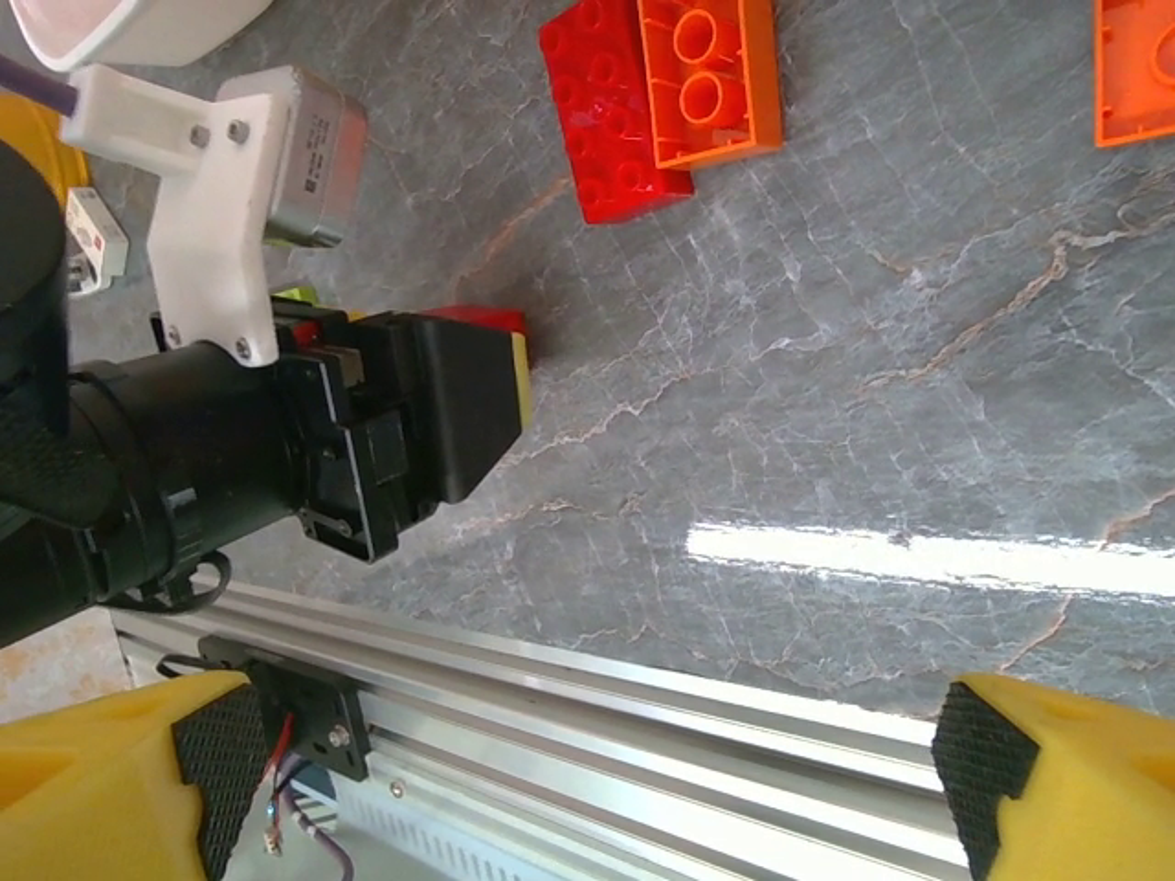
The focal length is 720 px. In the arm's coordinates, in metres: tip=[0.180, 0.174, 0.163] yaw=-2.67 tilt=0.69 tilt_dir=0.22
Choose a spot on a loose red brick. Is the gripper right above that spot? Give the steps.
Loose red brick: at (606, 129)
Going straight down, the gripper lands at: (921, 438)
Error right in the image ≈ -0.095 m
Error up in the image ≈ 0.087 m
Image right, in the arm's axes = (cos(yaw), sin(yaw)) = (cos(-2.67), sin(-2.67)) = (-0.891, -0.454)
Image up, in the arm's axes = (-sin(yaw), cos(yaw)) = (0.454, -0.891)
Move = error right × image right + error up × image up = -0.095 × (-0.891, -0.454) + 0.087 × (0.454, -0.891) = (0.124, -0.034) m
Target = tip + move = (0.180, 0.174) + (0.124, -0.034) = (0.304, 0.140) m
Length of the move = √(0.124² + (-0.034)²) = 0.129 m
Lined up (within 0.02 m)? 0.129 ≥ 0.02, so no
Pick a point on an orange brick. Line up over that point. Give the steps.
Orange brick: at (707, 76)
Going straight down, the gripper lands at: (921, 438)
Error right in the image ≈ -0.060 m
Error up in the image ≈ 0.098 m
Image right, in the arm's axes = (cos(yaw), sin(yaw)) = (cos(-2.67), sin(-2.67)) = (-0.891, -0.454)
Image up, in the arm's axes = (-sin(yaw), cos(yaw)) = (0.454, -0.891)
Move = error right × image right + error up × image up = -0.060 × (-0.891, -0.454) + 0.098 × (0.454, -0.891) = (0.098, -0.060) m
Target = tip + move = (0.180, 0.174) + (0.098, -0.060) = (0.278, 0.114) m
Length of the move = √(0.098² + (-0.060)²) = 0.115 m
Lined up before the move (within 0.02 m)? 0.115 ≥ 0.02, so no
